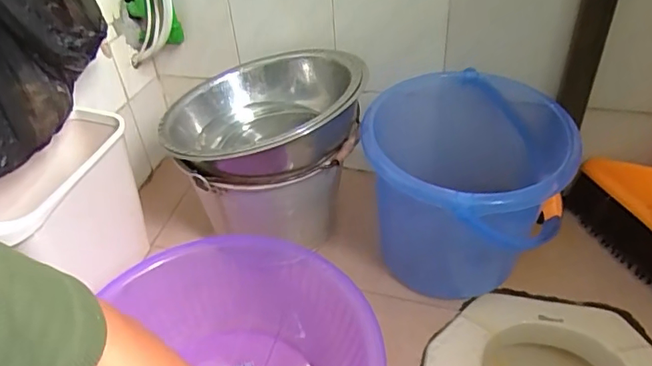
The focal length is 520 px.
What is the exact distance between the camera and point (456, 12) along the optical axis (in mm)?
868

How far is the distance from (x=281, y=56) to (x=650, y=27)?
23.59 inches

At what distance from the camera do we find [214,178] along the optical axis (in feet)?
2.488

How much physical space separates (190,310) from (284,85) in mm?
420

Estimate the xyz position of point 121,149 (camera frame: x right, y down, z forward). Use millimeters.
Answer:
(-323, -52, 816)

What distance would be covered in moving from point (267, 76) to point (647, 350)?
771 millimetres

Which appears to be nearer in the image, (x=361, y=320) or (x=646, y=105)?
(x=361, y=320)

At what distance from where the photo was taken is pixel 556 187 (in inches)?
27.26

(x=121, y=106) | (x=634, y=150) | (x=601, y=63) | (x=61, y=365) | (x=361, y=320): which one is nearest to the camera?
(x=61, y=365)

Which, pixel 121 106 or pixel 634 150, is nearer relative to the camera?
pixel 634 150

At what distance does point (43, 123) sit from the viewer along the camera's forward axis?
71.9cm

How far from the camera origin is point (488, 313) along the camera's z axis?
2.853 feet

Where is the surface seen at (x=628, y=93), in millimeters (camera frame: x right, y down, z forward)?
(493, -147, 841)

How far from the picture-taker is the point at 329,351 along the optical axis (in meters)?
0.775

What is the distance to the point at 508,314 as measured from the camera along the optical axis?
864mm

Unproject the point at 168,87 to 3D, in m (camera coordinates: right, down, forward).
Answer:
(-0.345, -0.208, 1.126)

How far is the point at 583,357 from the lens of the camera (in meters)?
0.812

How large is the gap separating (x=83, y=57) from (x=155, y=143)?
0.349 meters

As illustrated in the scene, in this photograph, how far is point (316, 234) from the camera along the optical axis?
37.72 inches

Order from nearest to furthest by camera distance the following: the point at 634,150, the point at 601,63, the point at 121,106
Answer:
the point at 601,63
the point at 634,150
the point at 121,106

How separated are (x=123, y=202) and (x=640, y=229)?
2.908ft

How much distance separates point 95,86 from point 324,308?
600 mm
